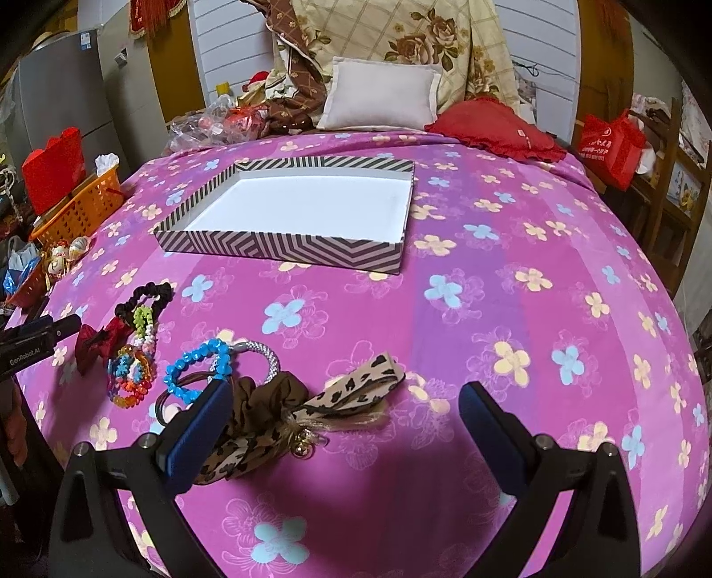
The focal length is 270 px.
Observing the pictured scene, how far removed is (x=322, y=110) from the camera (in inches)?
31.77

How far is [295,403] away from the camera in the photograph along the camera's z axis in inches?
6.04

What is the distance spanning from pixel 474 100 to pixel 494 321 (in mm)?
848

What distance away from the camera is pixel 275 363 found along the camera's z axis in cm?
19.6

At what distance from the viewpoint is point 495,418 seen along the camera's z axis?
0.249 ft

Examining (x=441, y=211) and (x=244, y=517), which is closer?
(x=244, y=517)

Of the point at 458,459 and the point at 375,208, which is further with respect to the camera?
the point at 375,208

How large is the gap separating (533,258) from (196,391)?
362 millimetres

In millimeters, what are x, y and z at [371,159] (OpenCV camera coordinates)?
(44, -225, 381)

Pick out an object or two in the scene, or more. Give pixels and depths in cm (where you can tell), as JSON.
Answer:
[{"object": "orange basket", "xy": [80, 209]}, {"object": "red bow clip", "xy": [96, 343]}, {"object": "black scrunchie", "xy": [145, 296], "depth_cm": 26.9}, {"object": "blue bead bracelet", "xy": [196, 369]}, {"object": "silver band", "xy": [270, 359]}, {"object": "striped box", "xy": [285, 249], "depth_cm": 26.3}]

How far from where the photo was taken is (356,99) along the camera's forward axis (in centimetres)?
74.6

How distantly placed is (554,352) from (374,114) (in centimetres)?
87.7

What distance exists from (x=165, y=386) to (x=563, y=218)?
0.564m

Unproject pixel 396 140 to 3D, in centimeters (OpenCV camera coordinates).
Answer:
(11.7, -36.1, 51.3)

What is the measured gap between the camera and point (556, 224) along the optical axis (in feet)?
1.001

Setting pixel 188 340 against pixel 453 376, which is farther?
pixel 188 340

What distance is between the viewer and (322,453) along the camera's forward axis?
153 millimetres

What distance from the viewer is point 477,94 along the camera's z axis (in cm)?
67.2
